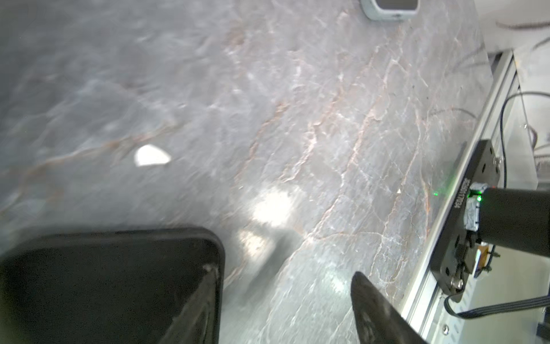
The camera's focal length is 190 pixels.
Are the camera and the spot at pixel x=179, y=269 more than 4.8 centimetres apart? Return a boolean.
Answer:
True
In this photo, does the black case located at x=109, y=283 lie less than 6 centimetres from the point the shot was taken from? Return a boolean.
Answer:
False
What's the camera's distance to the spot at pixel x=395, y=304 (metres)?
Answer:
0.177 metres.
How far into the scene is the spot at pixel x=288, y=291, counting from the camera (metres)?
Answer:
0.122 metres.
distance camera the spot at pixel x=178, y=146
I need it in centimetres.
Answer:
9.2 centimetres.
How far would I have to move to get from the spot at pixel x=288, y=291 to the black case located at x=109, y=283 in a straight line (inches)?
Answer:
3.6 inches.
